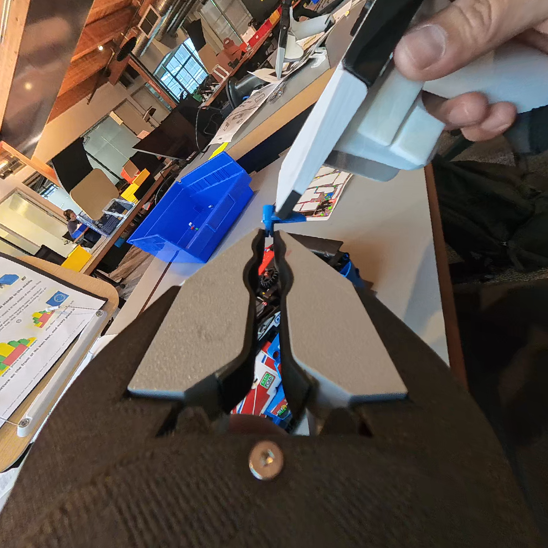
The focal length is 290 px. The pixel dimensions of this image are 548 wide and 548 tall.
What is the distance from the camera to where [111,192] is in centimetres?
200.3

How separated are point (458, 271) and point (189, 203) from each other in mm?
817

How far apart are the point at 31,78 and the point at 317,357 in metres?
6.49

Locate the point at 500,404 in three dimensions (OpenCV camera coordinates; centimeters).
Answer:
(16.7, 9.5, 22.1)

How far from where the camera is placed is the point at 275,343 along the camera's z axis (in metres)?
0.21

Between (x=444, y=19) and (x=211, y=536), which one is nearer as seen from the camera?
(x=211, y=536)

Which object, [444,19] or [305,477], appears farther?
[444,19]

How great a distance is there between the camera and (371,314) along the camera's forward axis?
0.09m

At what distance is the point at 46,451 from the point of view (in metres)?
0.06

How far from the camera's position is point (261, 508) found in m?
0.05

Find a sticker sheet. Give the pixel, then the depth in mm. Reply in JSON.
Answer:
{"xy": [323, 195], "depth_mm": 389}

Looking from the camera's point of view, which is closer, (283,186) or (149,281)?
(283,186)

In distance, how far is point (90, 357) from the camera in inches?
25.12

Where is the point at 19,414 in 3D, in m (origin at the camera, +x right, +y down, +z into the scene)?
(-0.387, 0.211, 0.441)

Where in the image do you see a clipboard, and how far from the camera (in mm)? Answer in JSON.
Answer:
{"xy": [1, 343], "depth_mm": 482}

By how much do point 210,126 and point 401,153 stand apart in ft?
3.50

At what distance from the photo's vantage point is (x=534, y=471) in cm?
19.1

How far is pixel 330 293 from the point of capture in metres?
0.09

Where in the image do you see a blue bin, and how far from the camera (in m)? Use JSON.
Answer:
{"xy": [194, 213], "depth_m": 0.787}

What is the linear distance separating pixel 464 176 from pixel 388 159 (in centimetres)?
66.6
